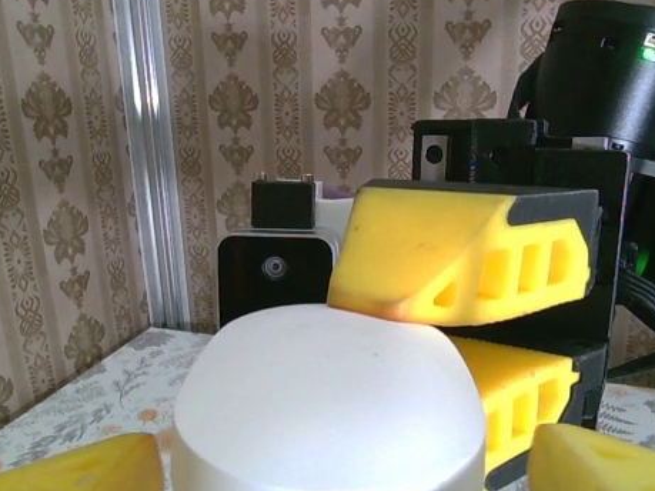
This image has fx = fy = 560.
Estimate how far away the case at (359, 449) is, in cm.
6.6
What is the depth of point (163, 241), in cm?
75.8
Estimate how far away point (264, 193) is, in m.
0.20
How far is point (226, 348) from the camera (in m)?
0.08
